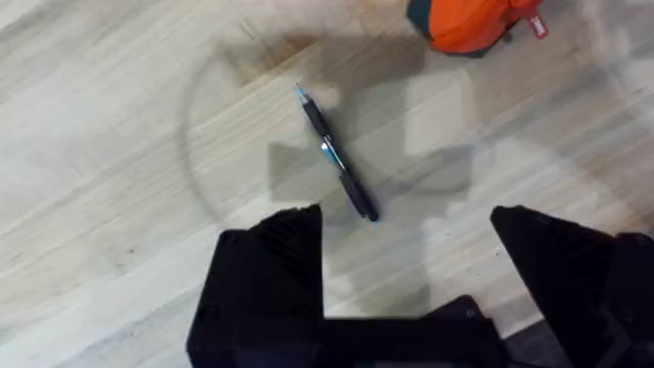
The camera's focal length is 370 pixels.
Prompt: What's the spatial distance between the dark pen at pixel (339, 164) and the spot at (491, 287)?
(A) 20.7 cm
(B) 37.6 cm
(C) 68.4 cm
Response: (A) 20.7 cm

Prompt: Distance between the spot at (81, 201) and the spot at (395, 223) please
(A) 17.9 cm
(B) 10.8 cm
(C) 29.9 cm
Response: (C) 29.9 cm

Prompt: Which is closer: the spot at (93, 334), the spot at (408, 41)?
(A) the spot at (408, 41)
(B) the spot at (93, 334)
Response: (A) the spot at (408, 41)

